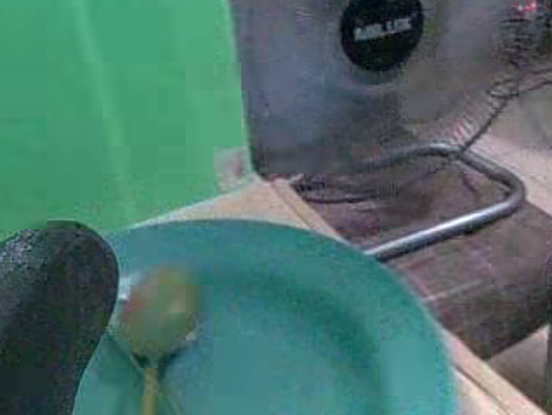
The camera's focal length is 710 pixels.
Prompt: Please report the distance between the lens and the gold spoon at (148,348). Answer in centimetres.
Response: Along the camera's viewing axis, the gold spoon at (148,348) is 31.7cm out.

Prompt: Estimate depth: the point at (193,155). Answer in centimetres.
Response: Seen from the camera, the point at (193,155) lies at a depth of 44.3cm.

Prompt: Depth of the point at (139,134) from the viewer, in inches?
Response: The distance between the lens and the point at (139,134) is 16.6in.

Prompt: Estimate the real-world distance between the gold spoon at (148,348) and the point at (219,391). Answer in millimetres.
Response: From the gold spoon at (148,348) to the point at (219,391) it is 38mm.

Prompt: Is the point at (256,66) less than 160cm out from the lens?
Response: Yep.

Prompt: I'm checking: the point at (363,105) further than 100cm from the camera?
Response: Nope.

